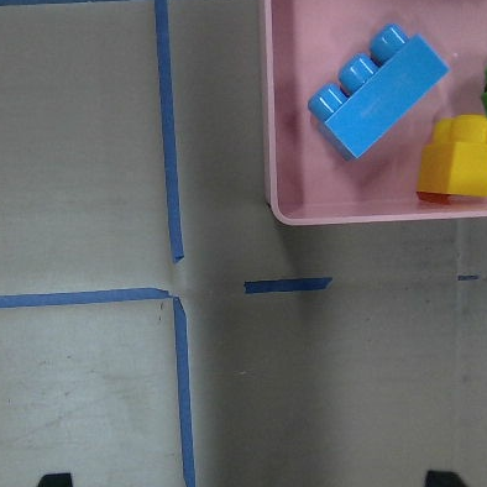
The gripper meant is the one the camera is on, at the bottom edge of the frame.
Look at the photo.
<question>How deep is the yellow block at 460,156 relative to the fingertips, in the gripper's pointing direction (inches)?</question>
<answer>Roughly 10.5 inches.</answer>
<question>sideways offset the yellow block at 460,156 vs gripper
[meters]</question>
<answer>Looks like 0.167 meters right.</answer>
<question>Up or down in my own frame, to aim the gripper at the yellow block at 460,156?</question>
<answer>Move up.</answer>
